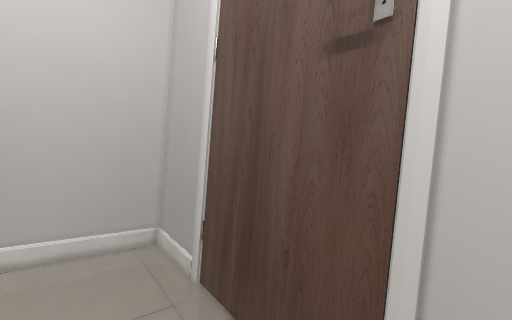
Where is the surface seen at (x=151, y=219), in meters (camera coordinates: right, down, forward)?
(-0.639, 0.364, 1.517)

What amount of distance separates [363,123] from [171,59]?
1.310m

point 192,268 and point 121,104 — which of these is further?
point 121,104

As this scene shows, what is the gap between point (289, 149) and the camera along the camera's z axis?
0.730 metres

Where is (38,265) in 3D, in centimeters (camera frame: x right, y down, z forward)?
(-102.8, 49.9, 117.3)

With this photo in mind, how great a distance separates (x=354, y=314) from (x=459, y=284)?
0.760 ft

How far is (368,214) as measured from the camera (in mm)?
543

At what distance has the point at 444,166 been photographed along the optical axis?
0.440m

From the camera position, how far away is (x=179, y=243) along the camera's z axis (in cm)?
130.6

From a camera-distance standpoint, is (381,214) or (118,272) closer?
(381,214)

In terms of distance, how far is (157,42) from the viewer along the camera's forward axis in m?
1.452

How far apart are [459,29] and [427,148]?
211 millimetres

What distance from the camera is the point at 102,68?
4.241ft

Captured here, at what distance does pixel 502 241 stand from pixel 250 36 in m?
0.867

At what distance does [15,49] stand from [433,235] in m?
1.634

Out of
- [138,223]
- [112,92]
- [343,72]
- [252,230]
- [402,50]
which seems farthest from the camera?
[138,223]

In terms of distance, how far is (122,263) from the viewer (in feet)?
4.126

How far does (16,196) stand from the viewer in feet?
3.697

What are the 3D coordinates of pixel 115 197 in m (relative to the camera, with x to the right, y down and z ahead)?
(-0.782, 0.209, 1.382)

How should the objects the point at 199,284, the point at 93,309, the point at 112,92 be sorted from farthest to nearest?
the point at 112,92, the point at 199,284, the point at 93,309

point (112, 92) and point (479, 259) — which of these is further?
point (112, 92)

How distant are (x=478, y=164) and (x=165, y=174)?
1428mm

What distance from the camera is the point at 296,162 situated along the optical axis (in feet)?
2.321
